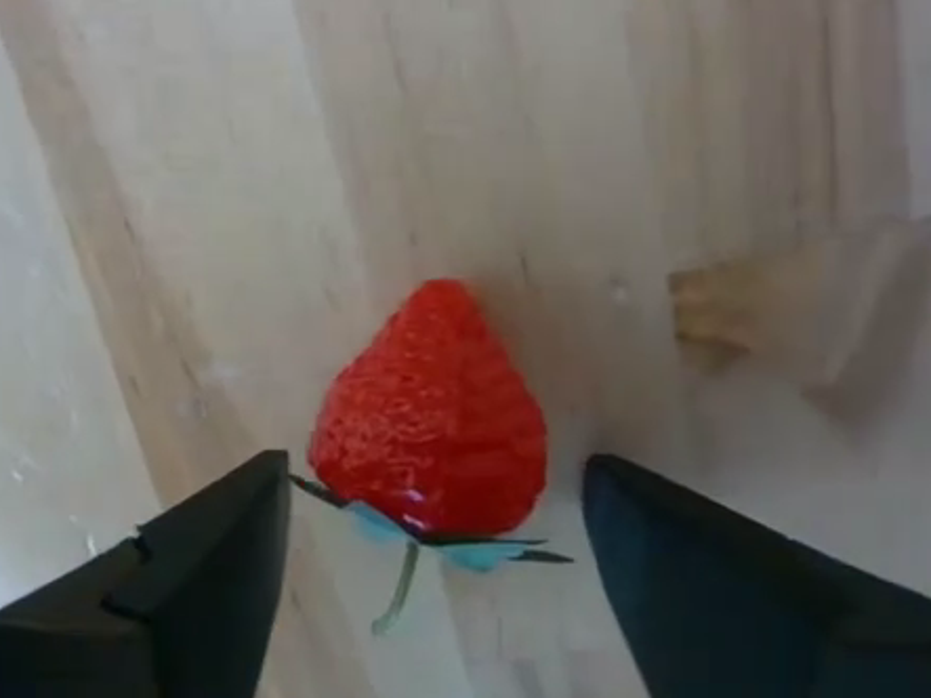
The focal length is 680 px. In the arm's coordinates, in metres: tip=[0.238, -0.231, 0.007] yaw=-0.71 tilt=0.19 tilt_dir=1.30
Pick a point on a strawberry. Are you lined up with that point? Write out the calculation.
Strawberry: at (425, 453)
Going straight down, the gripper lands at: (441, 478)
Gap right in the picture: about -0.003 m
Gap up in the picture: about 0.009 m
Picture right, in the arm's axes = (cos(yaw), sin(yaw)) = (cos(-0.71), sin(-0.71)) = (0.758, -0.652)
Picture up, in the arm's axes = (-sin(yaw), cos(yaw)) = (0.652, 0.758)
Move = gap right * picture right + gap up * picture up = -0.003 * (0.758, -0.652) + 0.009 * (0.652, 0.758) = (0.004, 0.009) m
Goal = tip + move = (0.238, -0.231) + (0.004, 0.009) = (0.242, -0.222) m
Length of the move = sqrt(0.004^2 + 0.009^2) = 0.010 m
Lined up (within 0.02 m)? 0.010 < 0.02, so yes
